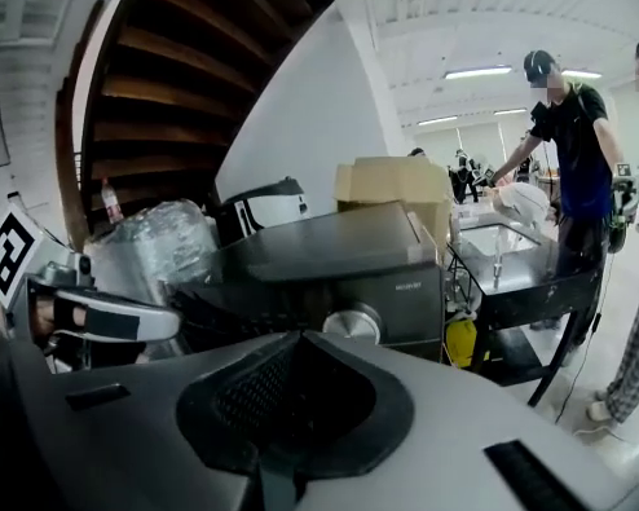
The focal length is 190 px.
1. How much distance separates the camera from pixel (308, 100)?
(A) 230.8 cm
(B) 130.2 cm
B
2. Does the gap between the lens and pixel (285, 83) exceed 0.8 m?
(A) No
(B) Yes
B
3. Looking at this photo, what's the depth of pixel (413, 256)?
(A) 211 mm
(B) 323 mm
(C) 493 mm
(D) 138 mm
A
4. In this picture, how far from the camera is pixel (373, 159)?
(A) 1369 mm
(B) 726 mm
A
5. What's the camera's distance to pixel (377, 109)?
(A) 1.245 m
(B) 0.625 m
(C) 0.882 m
A
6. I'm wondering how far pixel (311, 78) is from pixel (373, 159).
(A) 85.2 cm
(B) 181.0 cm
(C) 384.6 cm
A
